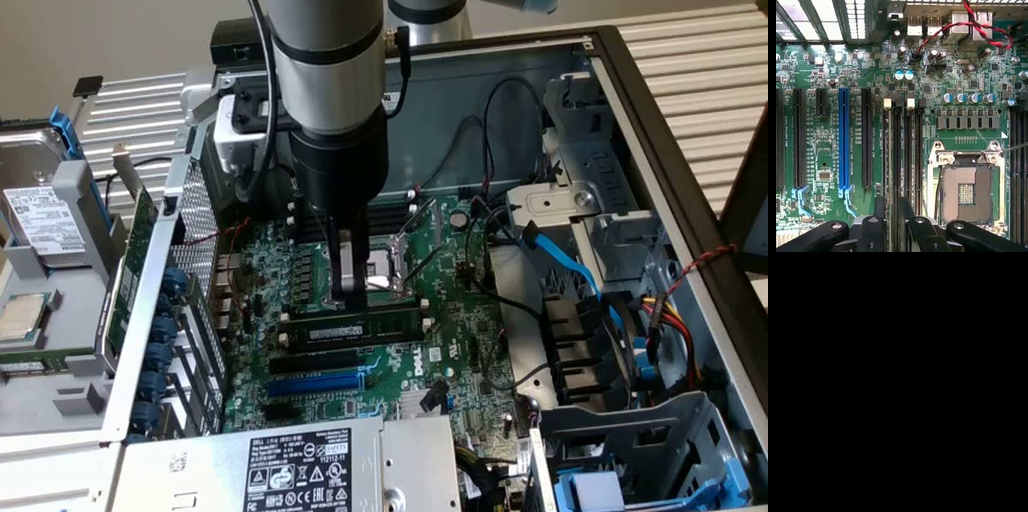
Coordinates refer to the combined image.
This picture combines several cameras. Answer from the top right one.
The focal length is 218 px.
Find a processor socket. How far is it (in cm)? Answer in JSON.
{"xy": [966, 188], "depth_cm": 20.7}
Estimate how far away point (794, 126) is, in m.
0.196
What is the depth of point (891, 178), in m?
0.204
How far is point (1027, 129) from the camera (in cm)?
20.8
